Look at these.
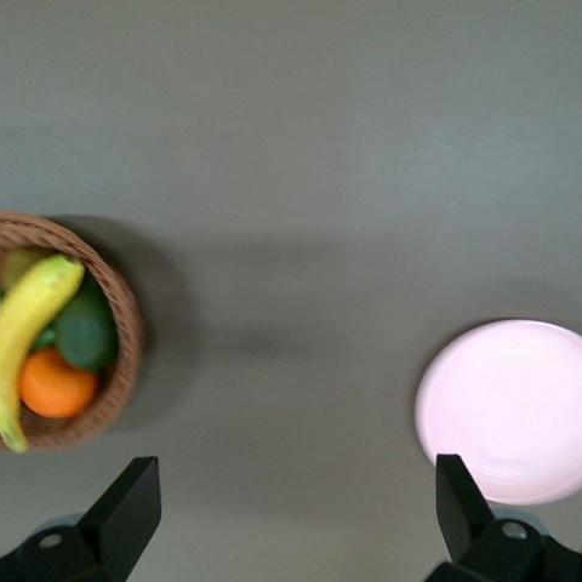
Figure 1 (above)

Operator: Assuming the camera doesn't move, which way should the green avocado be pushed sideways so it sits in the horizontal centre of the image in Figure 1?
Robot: right
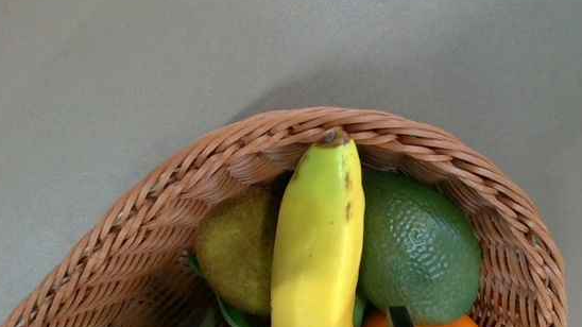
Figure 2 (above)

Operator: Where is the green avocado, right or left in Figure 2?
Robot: right
